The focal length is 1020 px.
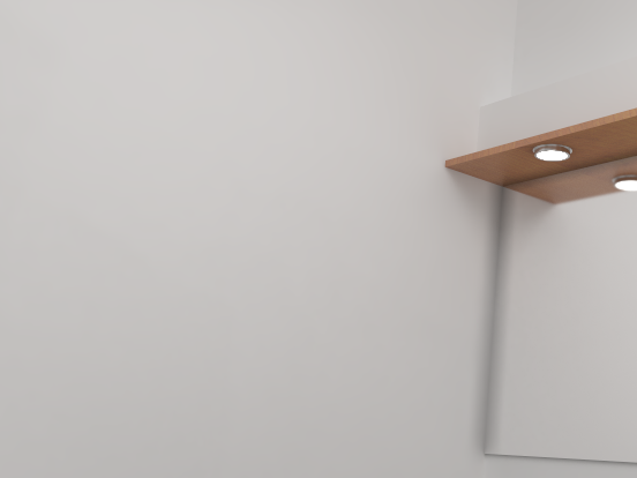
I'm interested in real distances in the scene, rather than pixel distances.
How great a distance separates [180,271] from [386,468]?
878mm

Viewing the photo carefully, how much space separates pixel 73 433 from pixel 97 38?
994mm

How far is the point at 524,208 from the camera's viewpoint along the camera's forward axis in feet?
11.0

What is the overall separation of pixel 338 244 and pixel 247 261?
32 centimetres

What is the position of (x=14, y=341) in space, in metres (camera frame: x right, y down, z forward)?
(-0.72, 0.24, 2.38)

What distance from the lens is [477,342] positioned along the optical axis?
3284 mm

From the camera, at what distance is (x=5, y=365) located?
2363mm

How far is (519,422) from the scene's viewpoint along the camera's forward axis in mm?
3152

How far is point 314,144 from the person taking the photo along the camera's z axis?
2.99m

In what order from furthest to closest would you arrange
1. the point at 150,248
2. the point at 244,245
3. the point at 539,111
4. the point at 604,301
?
the point at 539,111, the point at 604,301, the point at 244,245, the point at 150,248

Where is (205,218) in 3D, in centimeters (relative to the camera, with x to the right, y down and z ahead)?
(-30, -5, 274)

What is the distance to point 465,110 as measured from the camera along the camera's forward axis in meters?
3.38

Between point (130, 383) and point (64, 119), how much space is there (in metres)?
0.68

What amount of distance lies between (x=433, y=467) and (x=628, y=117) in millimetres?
1175

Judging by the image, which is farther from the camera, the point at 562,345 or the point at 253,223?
the point at 562,345

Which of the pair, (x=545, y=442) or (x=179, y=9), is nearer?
(x=179, y=9)

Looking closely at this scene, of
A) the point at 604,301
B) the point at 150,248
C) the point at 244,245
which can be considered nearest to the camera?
the point at 150,248

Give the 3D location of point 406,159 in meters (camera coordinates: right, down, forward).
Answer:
(0.27, -0.24, 3.20)

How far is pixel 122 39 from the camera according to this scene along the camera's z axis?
2665 millimetres

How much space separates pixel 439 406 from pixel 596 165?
0.87m

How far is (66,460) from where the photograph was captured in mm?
2420

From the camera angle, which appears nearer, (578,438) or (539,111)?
(578,438)

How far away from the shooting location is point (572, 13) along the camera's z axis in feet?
11.1
